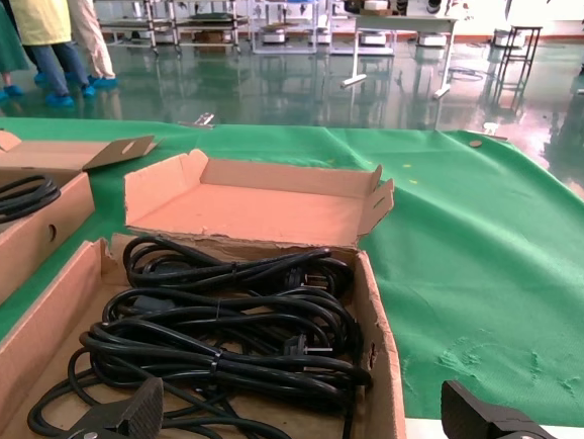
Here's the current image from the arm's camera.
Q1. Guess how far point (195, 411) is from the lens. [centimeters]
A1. 25.2 cm

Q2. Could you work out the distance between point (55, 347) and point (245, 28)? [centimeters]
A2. 547.2 cm

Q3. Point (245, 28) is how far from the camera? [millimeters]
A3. 5116 mm

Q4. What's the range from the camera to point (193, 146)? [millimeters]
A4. 656 mm

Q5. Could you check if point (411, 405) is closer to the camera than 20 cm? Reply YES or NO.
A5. NO

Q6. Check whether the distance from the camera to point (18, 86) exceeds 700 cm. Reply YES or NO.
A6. NO

